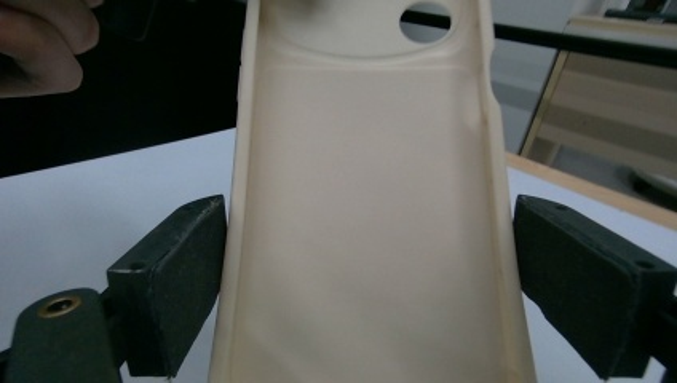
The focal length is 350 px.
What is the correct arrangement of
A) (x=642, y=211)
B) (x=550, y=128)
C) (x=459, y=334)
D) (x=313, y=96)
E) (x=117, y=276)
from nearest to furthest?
(x=117, y=276)
(x=459, y=334)
(x=313, y=96)
(x=642, y=211)
(x=550, y=128)

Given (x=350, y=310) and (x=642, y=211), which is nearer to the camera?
(x=350, y=310)

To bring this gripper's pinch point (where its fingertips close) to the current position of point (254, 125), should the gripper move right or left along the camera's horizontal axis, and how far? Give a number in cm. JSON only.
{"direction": "left", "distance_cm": 3.5}

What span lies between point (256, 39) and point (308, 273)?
3.13 inches

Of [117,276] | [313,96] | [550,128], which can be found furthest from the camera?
[550,128]

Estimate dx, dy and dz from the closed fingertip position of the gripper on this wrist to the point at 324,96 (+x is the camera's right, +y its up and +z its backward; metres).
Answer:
(-0.013, 0.039, -0.007)

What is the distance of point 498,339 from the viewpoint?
8.3 cm

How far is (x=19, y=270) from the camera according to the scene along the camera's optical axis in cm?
22.9

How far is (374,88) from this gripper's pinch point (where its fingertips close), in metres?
0.043

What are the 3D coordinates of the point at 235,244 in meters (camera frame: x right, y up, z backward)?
(-0.026, -0.014, -0.087)

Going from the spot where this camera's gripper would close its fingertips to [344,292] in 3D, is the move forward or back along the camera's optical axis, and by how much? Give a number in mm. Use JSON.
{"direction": "back", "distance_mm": 24}

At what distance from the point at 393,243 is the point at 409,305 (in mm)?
16

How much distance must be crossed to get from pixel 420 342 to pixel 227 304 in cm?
4.7

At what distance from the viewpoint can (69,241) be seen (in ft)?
0.839

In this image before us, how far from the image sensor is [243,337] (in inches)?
3.32

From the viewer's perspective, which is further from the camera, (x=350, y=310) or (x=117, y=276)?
(x=350, y=310)

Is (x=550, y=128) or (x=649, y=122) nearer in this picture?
(x=649, y=122)

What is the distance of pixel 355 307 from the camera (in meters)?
0.088

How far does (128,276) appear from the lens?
2.27 inches

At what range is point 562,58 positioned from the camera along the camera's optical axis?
120.8 cm

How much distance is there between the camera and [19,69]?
134 millimetres

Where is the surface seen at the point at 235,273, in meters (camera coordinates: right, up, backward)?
(-0.025, -0.020, -0.085)

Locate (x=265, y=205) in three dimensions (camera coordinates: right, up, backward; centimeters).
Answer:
(-2.0, -0.4, -9.8)

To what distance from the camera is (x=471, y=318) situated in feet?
0.278

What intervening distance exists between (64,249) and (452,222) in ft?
0.913

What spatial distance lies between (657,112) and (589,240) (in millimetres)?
1422

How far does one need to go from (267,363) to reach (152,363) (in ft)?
0.090
